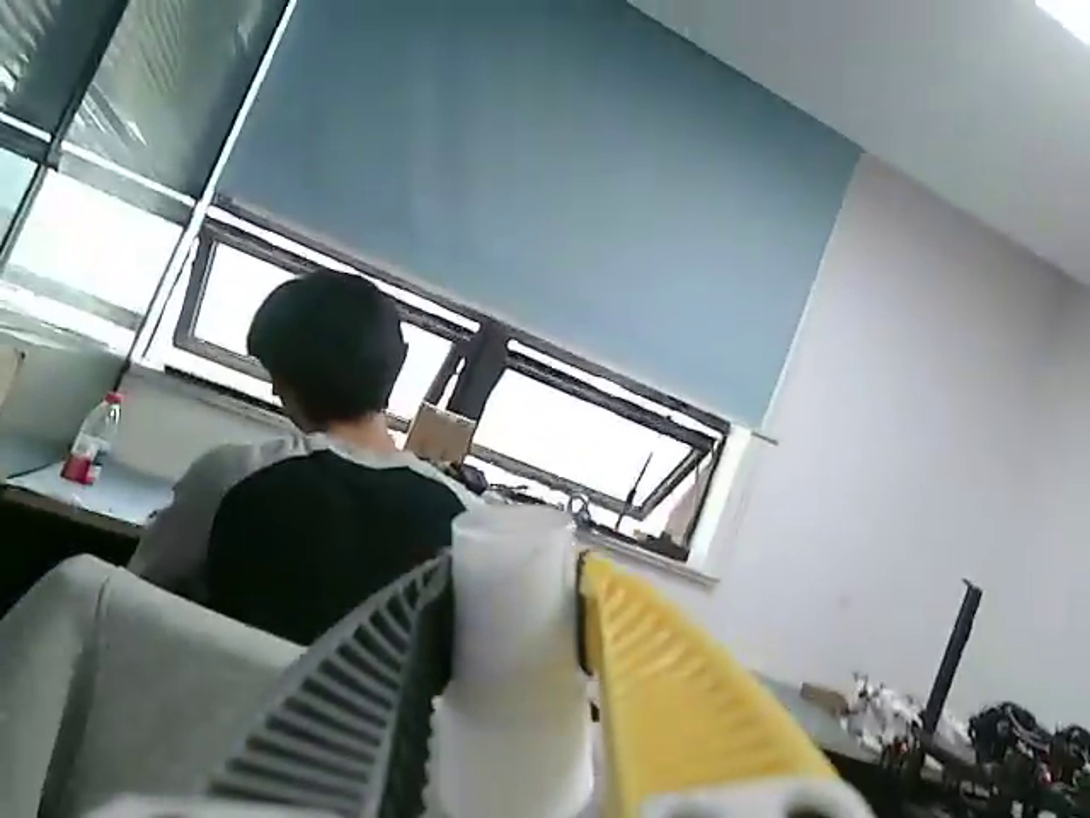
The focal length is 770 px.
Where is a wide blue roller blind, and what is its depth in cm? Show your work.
Position in the image: (545, 190)
Edges: (282, 45), (818, 268)
Apparent size = √((818 - 282)² + (268 - 45)²) = 581 px
True size ≈ 149.7 cm
Depth = focal length × true size / apparent size = 770 × 149.7 / 581 = 198.4 cm
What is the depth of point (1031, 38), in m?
1.706
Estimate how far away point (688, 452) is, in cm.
209.5
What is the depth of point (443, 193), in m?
1.864
